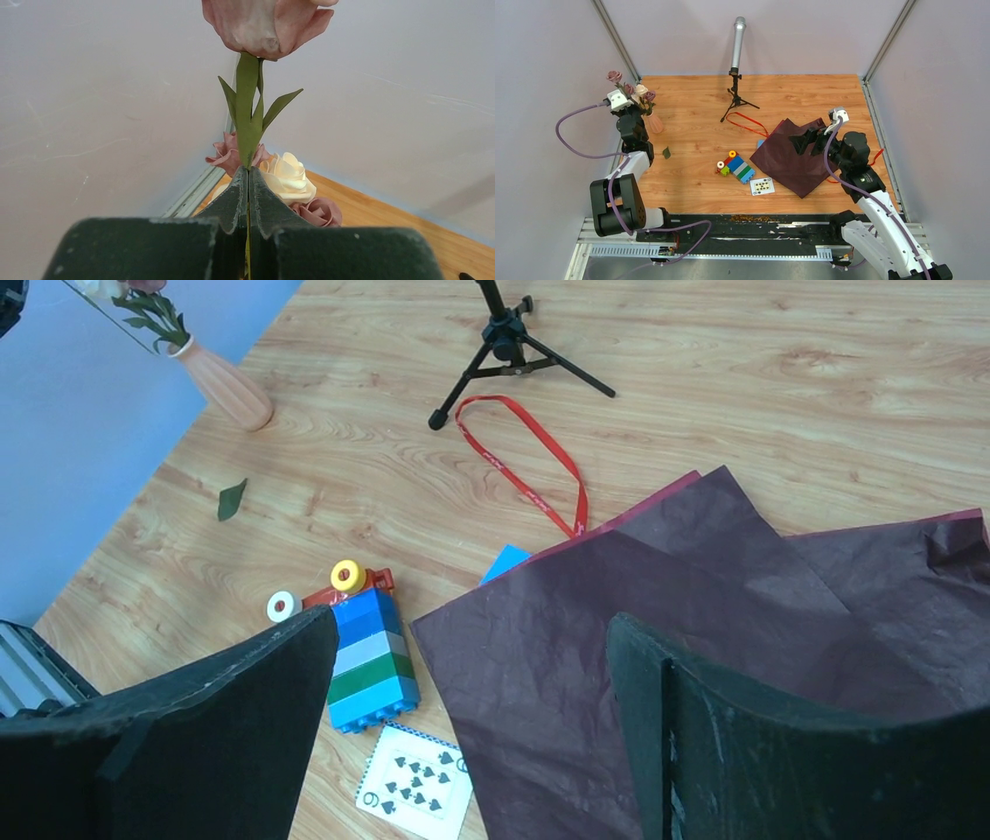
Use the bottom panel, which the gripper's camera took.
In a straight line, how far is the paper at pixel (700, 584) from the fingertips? 26.4 cm
